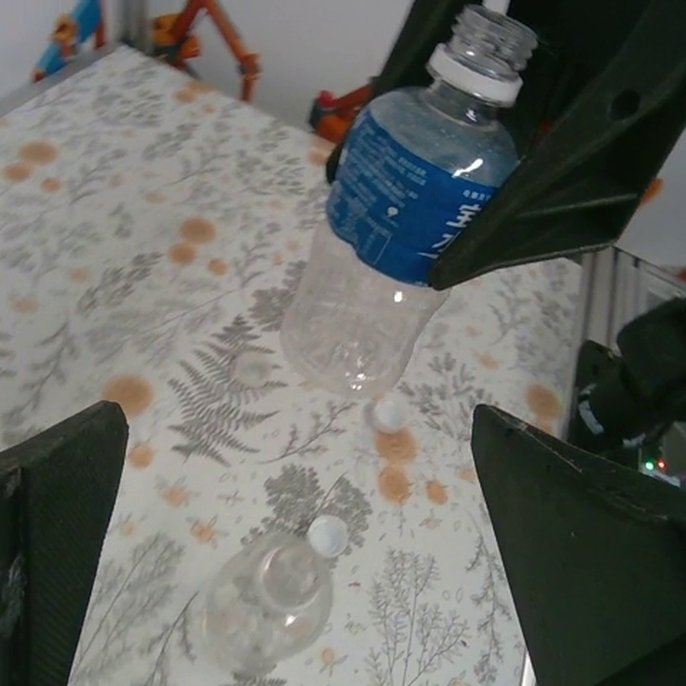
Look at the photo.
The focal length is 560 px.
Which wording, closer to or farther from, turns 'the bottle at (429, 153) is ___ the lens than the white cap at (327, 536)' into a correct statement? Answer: closer to
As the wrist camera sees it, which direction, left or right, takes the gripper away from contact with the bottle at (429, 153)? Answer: left
